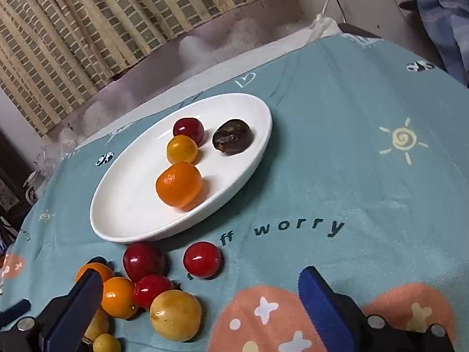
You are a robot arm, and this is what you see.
<question>I want a half-size crop that includes the yellow fruit near <106, 346>. Which half do I discard, right or left? Return JSON.</question>
<answer>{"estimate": "right"}</answer>
<question>Moving sideways, through which edge could the yellow fruit near <106, 346> leave the frame after the shorter trip: left or right? Return JSON.</question>
<answer>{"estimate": "left"}</answer>
